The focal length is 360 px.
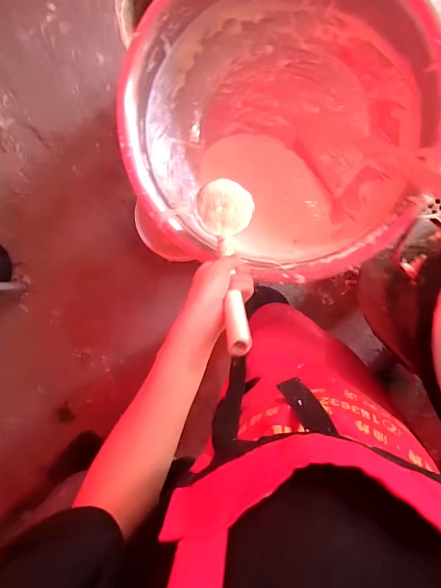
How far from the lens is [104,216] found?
135.6 centimetres

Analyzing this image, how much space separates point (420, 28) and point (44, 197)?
4.210ft

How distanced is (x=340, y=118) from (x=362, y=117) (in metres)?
0.057

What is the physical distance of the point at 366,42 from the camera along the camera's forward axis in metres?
0.568

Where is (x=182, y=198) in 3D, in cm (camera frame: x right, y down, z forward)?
(-7.0, -18.6, 68.1)

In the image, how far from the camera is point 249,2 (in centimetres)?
57.6

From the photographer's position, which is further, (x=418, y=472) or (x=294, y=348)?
(x=294, y=348)

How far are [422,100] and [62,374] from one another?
4.356 ft

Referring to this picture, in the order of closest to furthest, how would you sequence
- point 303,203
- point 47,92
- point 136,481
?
point 136,481, point 303,203, point 47,92

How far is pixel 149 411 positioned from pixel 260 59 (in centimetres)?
64.3

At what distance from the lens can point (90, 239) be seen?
138.2 cm

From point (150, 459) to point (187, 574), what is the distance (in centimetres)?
18.3

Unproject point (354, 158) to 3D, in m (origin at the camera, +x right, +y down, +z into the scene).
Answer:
(0.260, -0.266, 0.658)

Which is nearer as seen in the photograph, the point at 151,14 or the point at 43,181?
the point at 151,14

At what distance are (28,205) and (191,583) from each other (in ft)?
4.720

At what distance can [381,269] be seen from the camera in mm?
741

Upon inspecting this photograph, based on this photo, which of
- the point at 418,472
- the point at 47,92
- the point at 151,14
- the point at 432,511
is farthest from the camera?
the point at 47,92

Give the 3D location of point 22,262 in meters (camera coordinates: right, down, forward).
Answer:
(-0.726, -0.132, 1.413)

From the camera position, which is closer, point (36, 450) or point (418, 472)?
point (418, 472)

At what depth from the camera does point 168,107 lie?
664 mm

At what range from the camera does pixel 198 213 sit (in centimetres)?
57.0

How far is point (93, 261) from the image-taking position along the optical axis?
1397 mm

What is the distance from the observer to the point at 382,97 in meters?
0.609
